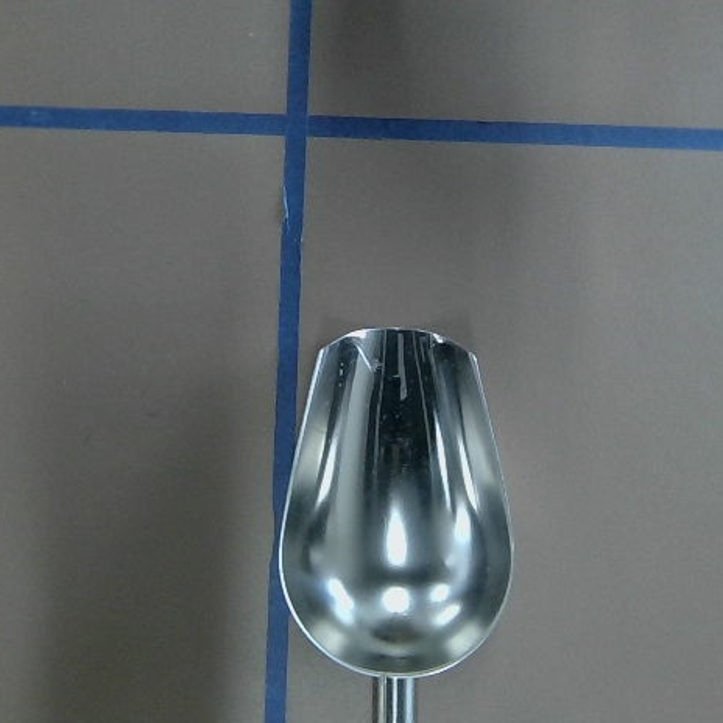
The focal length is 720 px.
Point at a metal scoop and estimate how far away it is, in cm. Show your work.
Pixel: (395, 522)
Endpoints: (372, 678), (436, 333)
Size in the image = √((436 - 372)² + (678 - 333)²) = 351 px
Actual size ≈ 15.7 cm
Distance from the camera = focal length × actual size / size in the image = 720 × 15.7 / 351 = 32.2 cm
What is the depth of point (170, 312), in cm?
34.2
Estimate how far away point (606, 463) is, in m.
0.34
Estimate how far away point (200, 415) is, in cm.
34.2
